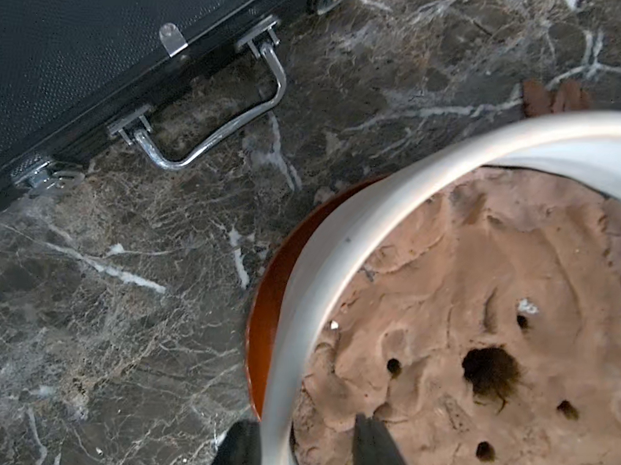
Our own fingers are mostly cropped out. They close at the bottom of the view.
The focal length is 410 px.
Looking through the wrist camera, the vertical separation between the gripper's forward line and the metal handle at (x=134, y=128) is 0.012 m up.
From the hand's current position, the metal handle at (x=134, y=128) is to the left.
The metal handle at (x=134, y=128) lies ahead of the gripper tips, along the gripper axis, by 0.189 m.
